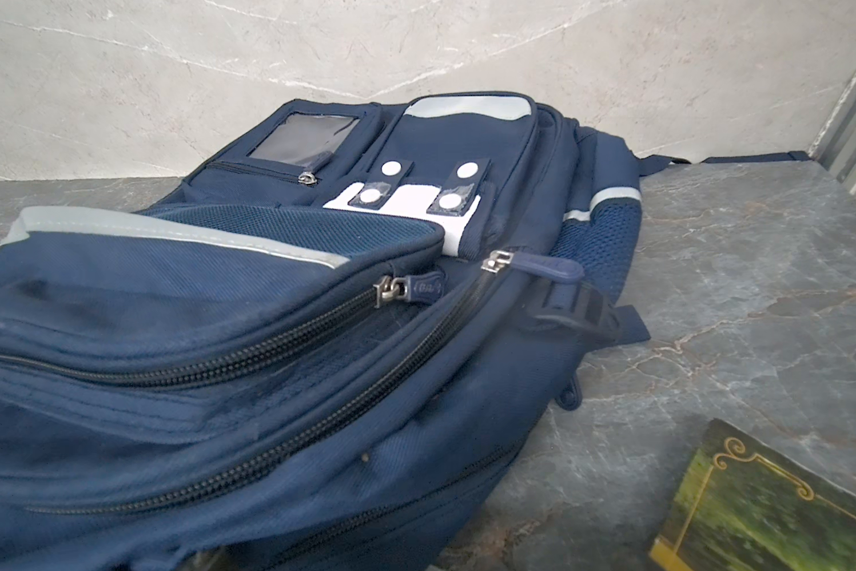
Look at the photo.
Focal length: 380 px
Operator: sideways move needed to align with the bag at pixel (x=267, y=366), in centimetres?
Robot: 5 centimetres to the left
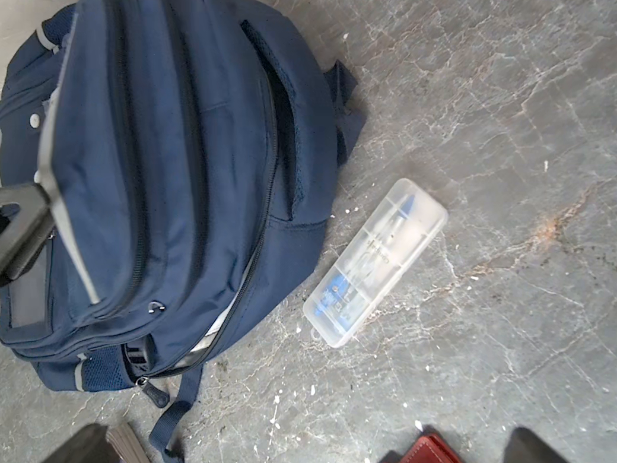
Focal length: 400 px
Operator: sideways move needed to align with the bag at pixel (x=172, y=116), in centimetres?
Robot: 9 centimetres to the left
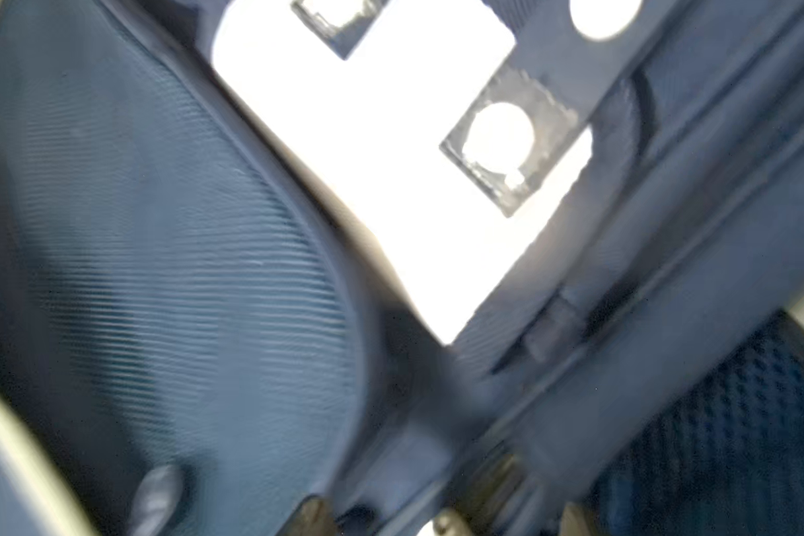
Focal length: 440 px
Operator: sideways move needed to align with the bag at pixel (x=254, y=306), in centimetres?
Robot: 5 centimetres to the left
